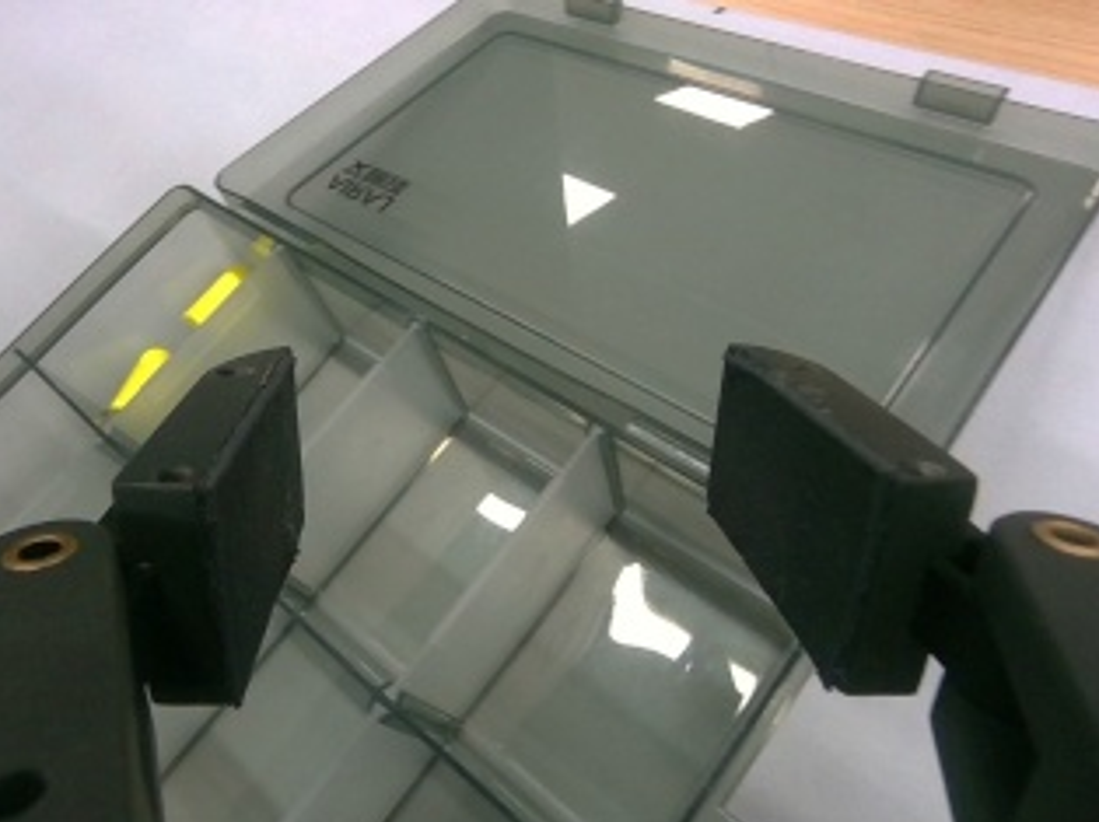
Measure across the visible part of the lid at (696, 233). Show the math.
Physical span ≈ 21.2 cm
Opposite edges: (260, 144), (1035, 303)
Span in pixels = √((1035 − 260)² + (303 − 144)²) = 791 px
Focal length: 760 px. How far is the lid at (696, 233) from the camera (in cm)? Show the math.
Distance = focal length × physical span ÷ span in pixels = 760 × 21.2 ÷ 791 = 20.4 cm
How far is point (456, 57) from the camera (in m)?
0.272
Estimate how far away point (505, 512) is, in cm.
18.6
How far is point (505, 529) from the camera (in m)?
0.184
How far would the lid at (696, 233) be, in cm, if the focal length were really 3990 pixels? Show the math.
Distance = focal length × physical span ÷ span in pixels = 3990 × 21.2 ÷ 791 = 106.9 cm
